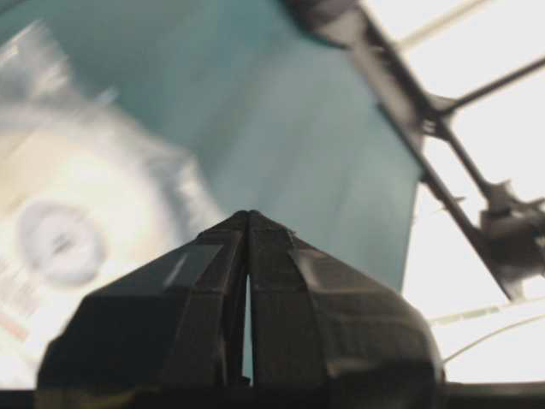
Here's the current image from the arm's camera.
What is the depth value of the spot at column 245, row 25? Measure in centimeters. Round it.
Answer:
58
Which is further into the scene, the spot at column 108, row 105 or the spot at column 308, row 215?
Answer:
spot at column 308, row 215
What's the depth to the spot at column 254, row 143? Measure in centimeters. Round it.
Answer:
52
